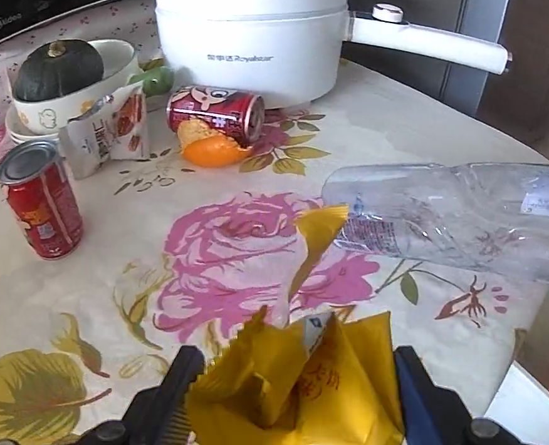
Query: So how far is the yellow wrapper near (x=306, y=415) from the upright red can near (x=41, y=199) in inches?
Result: 9.2 inches
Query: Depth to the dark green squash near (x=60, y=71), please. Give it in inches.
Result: 12.8 inches
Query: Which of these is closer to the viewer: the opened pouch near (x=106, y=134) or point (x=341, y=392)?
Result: point (x=341, y=392)
